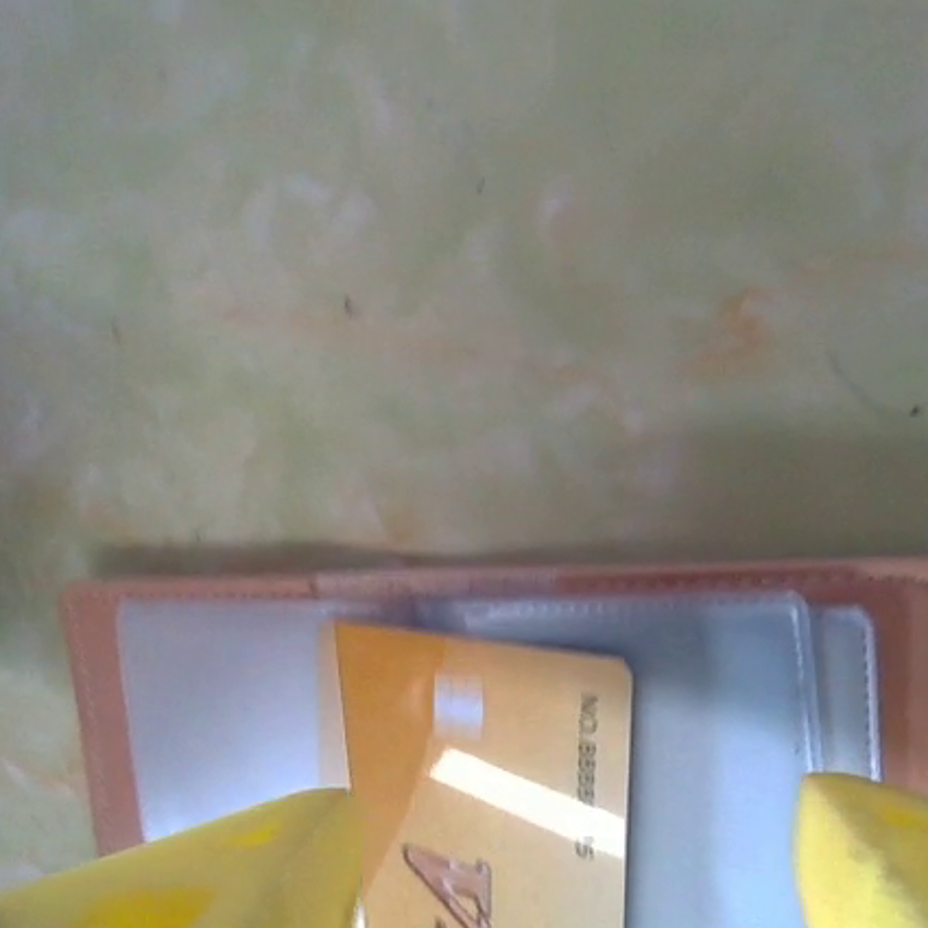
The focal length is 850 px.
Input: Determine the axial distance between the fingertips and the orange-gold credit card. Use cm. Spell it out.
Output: four centimetres
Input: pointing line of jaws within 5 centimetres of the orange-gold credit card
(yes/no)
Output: yes
